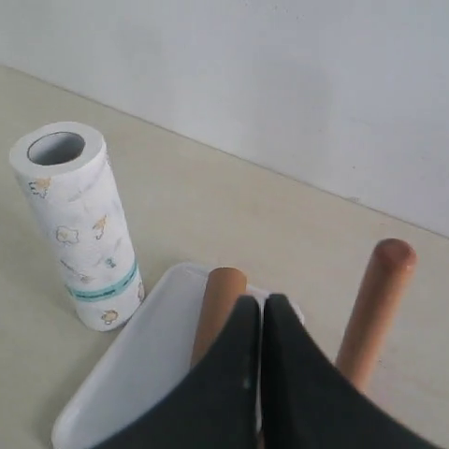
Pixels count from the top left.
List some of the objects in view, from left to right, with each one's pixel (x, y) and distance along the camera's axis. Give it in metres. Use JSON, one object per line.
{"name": "paper towel roll", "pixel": [64, 171], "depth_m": 0.402}
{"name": "white plastic tray", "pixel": [151, 354], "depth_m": 0.547}

